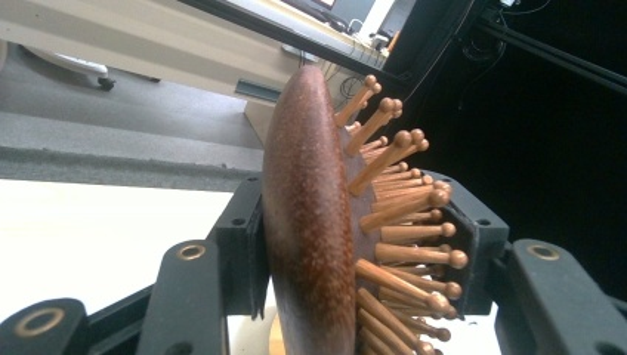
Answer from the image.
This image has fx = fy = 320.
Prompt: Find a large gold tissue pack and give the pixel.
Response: no large gold tissue pack in this image

